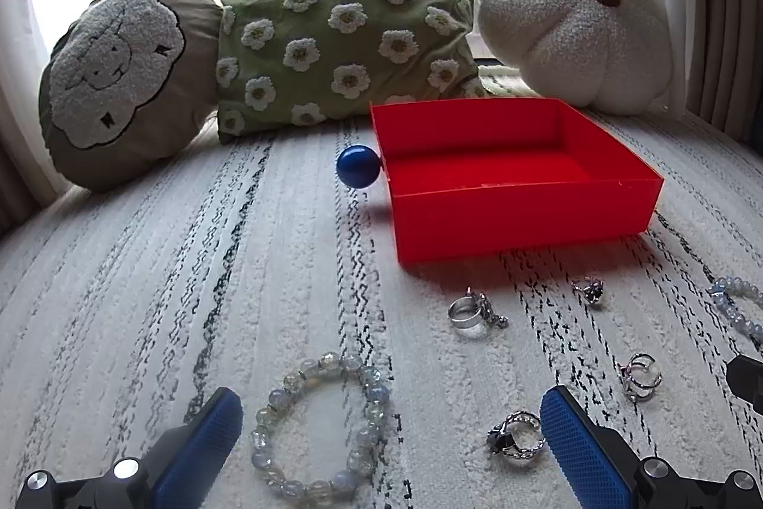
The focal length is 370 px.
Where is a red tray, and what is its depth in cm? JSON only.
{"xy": [514, 232], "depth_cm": 22.2}
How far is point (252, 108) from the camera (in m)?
0.411
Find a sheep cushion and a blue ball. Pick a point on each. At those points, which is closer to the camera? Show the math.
Sheep cushion: pixel (118, 80), depth ≈ 33.7 cm
Blue ball: pixel (358, 164), depth ≈ 26.1 cm
Compare the depths: 26.1 < 33.7
Closer: blue ball
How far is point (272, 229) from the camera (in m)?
0.282
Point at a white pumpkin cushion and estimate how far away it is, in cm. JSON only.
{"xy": [574, 20], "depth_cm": 34.8}
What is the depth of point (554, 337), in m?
0.185
